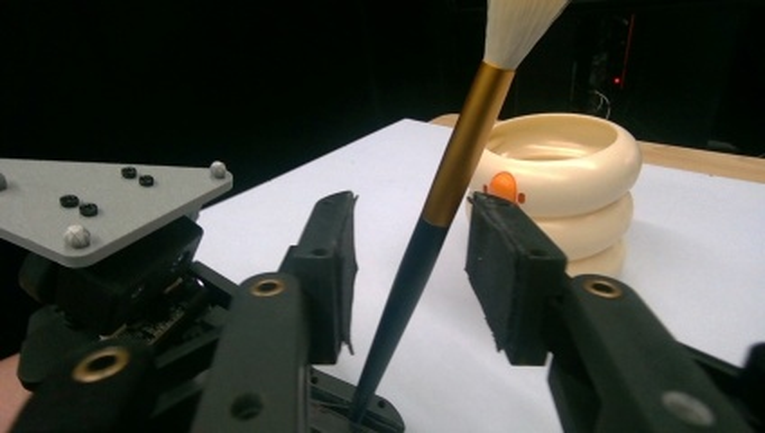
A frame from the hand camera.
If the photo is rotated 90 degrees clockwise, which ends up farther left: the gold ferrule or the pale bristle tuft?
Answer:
the gold ferrule
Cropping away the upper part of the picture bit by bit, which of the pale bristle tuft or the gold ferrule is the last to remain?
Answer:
the gold ferrule
